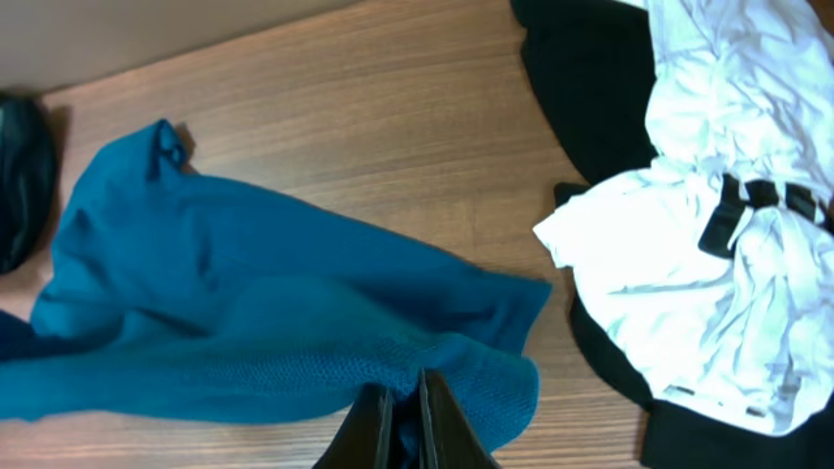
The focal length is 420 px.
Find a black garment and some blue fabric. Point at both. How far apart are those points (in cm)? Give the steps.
Black garment: at (28, 150), depth ≈ 58.3 cm
Blue fabric: at (232, 304), depth ≈ 50.5 cm
Difference across the image ≈ 37.8 cm
Depth difference = 58.3 - 50.5 = 7.8 cm
Straight-line distance = √(difference across the image² + depth difference²) = √(37.8² + 7.8²) = 38.6 cm
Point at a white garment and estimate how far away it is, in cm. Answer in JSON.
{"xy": [717, 323], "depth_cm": 38.0}
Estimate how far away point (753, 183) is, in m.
0.384
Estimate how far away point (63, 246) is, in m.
0.571
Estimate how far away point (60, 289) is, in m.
0.565
